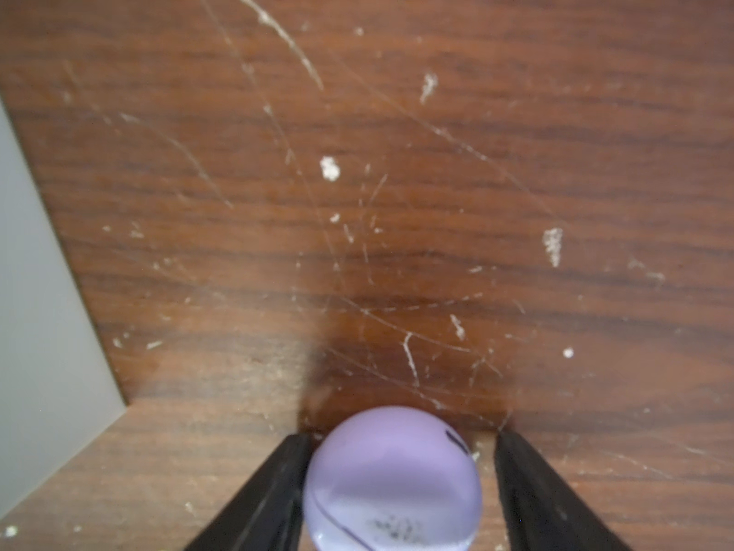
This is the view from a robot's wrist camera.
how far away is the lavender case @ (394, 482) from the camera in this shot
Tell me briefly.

Its depth is about 75 mm.

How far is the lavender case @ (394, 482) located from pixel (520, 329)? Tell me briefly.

roughly 50 mm

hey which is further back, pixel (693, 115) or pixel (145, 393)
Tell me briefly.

Pixel (145, 393), I'd say.

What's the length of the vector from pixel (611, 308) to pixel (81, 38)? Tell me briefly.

roughly 145 mm

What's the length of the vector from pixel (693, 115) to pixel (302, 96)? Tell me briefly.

Around 93 mm.

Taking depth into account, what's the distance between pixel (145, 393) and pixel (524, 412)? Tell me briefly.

I'd say 116 mm.

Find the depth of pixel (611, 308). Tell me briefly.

The depth is 80 mm.

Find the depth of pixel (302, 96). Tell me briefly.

74 mm from the camera.

